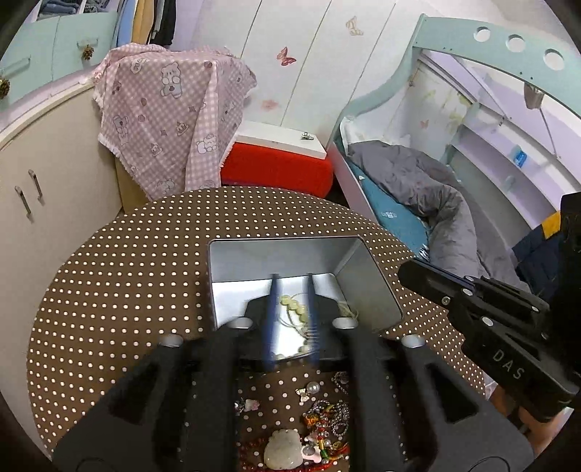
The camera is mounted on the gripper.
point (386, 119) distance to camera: 143 centimetres
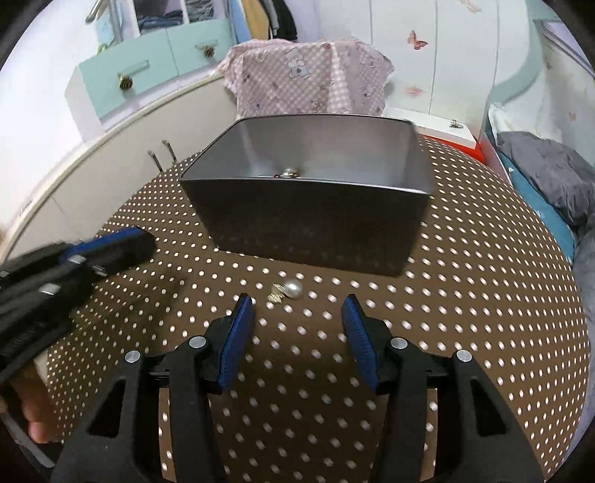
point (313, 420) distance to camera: 9 centimetres
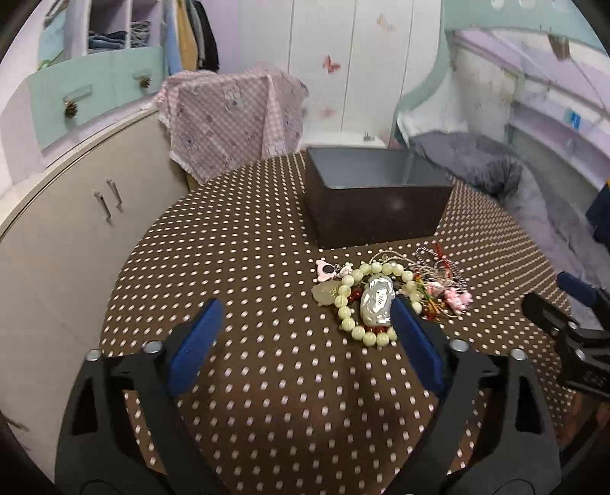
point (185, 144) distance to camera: 85 centimetres
